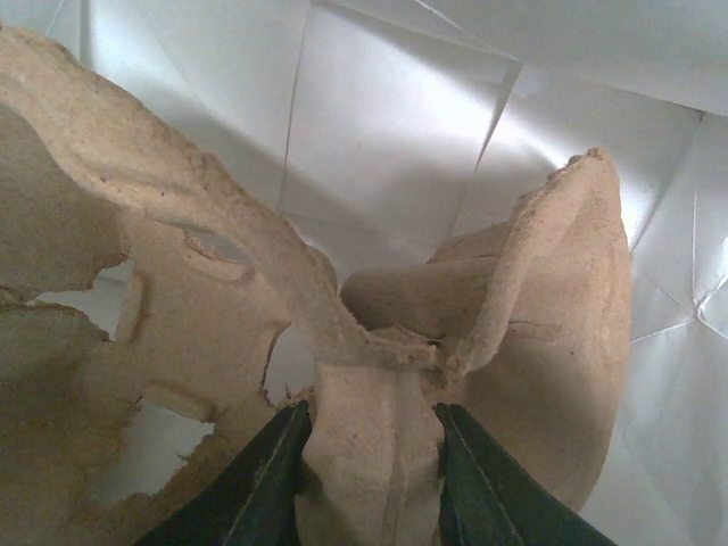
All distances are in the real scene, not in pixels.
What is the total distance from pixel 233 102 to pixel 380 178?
0.072 metres

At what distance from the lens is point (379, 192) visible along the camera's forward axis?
0.200 m

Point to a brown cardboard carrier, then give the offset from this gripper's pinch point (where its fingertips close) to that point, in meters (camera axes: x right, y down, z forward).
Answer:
(546, 342), offset (0.051, -0.013, 0.033)

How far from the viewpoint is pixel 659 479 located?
7.85 inches

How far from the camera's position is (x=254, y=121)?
195 millimetres

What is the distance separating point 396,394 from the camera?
0.274 ft

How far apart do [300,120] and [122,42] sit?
0.270 feet

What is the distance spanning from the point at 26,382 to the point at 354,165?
14.3cm

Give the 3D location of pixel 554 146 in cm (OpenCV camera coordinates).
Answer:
(10.0, -6.6, 22.7)

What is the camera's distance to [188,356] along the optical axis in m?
0.126

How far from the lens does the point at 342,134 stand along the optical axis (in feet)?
0.665

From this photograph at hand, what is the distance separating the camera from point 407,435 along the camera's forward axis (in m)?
0.081

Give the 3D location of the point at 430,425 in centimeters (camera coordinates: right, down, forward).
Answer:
(1.4, 2.9, 8.4)

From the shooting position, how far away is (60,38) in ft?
0.602

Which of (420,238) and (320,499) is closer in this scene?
(320,499)

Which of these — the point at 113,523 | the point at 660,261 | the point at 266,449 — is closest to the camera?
the point at 266,449

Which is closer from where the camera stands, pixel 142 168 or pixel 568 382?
pixel 142 168

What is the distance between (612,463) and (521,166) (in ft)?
0.470
